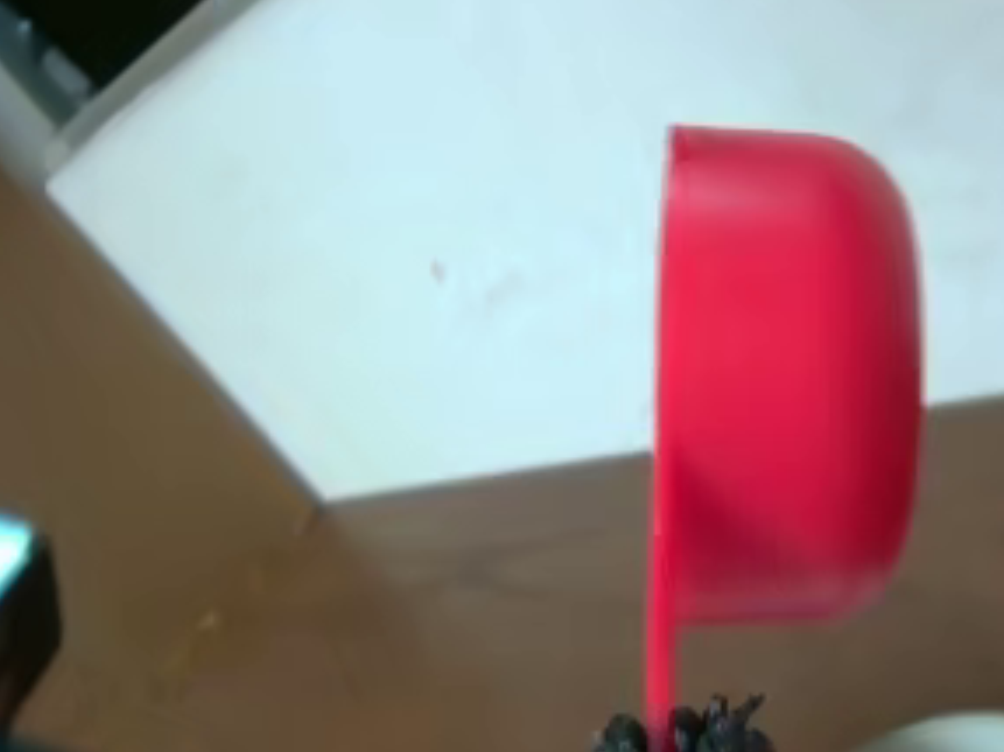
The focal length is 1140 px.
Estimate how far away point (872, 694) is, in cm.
46.7
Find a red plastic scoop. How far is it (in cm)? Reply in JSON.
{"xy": [788, 403], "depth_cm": 9.9}
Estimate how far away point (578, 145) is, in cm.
60.8
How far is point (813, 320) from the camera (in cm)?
9.9
